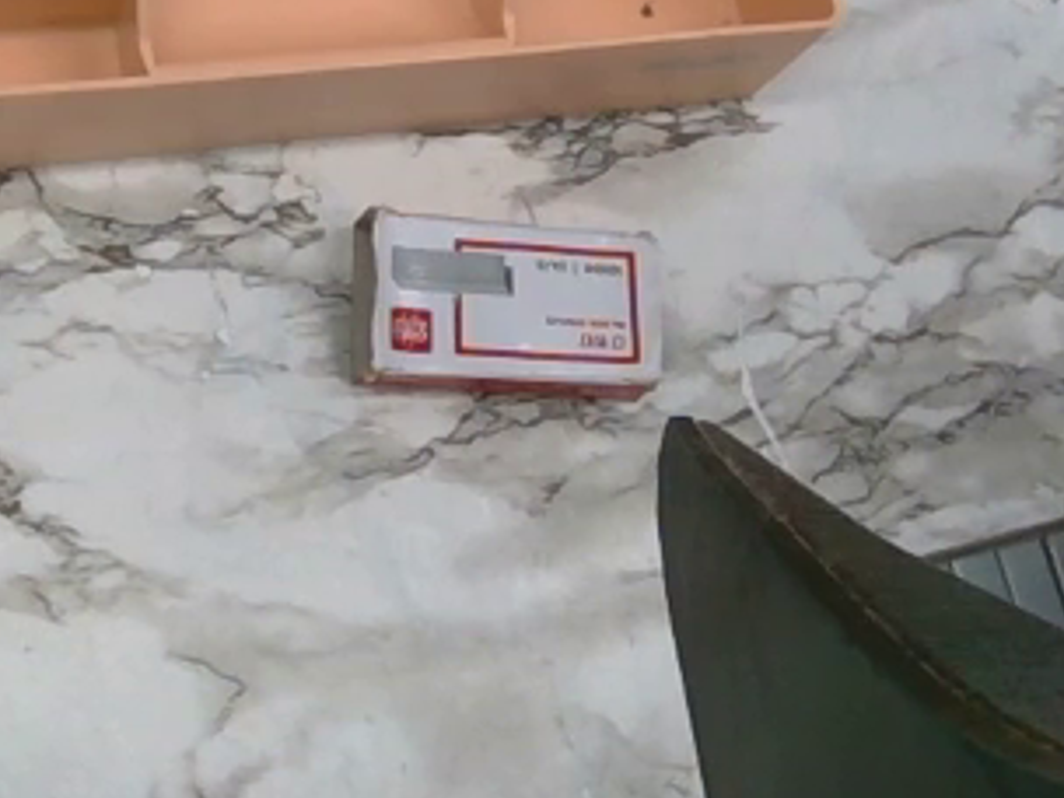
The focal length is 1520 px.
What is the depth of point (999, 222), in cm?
39.6
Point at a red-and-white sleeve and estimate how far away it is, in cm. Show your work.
Position in the image: (505, 302)
Endpoints: (356, 294), (656, 308)
Apparent span = sqrt((656 - 356)**2 + (308 - 294)**2) = 300 px
True span ~ 6.9 cm
Distance = focal length * true span / apparent span = 1520 * 6.9 / 300 = 35.0 cm
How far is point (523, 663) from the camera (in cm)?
33.4
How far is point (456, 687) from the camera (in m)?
0.329
